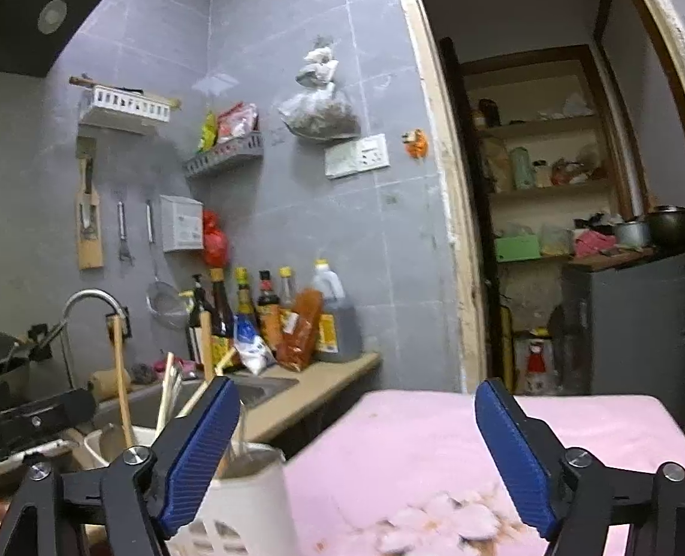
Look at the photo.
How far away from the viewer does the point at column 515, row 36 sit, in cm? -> 164 centimetres
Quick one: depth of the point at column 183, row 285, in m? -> 1.03 metres
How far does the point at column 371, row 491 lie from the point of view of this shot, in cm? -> 33 centimetres
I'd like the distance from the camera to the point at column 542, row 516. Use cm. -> 6 centimetres
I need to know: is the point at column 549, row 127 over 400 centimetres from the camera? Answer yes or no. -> no
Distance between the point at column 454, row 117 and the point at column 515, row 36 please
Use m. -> 1.43 metres
